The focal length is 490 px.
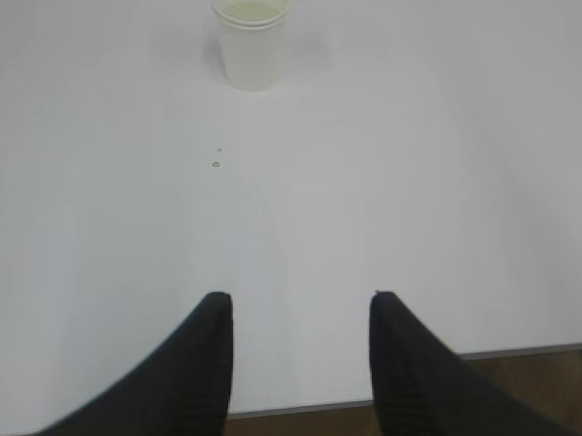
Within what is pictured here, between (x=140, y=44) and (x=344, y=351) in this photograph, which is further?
(x=140, y=44)

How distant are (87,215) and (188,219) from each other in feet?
0.267

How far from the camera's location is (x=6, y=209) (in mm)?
407

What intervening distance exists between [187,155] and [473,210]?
0.846 ft

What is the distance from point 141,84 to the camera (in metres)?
0.491

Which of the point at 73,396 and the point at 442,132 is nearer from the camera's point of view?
the point at 73,396

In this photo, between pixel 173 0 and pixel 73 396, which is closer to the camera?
pixel 73 396

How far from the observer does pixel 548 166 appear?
0.461 meters

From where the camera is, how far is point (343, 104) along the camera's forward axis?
1.611 ft

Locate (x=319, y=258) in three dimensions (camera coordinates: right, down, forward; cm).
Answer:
(2.3, 3.3, 39.6)

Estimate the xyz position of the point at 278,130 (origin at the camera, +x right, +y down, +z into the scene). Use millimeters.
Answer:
(-12, -84, 469)

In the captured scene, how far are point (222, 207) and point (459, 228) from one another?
201mm

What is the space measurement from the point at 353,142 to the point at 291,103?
76 mm

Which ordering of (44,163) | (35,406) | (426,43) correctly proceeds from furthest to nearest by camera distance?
(426,43) > (44,163) > (35,406)

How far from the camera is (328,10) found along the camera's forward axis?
57.2 centimetres

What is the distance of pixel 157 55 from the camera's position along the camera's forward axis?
0.516m

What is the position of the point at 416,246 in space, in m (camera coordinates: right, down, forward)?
(0.103, 0.023, 0.407)

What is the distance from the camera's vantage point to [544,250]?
41.1cm

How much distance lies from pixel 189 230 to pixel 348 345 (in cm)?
15.5

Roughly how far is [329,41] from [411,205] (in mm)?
226

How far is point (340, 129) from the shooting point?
474 mm

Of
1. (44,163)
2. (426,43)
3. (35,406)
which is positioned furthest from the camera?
(426,43)

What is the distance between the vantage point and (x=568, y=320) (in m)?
0.378
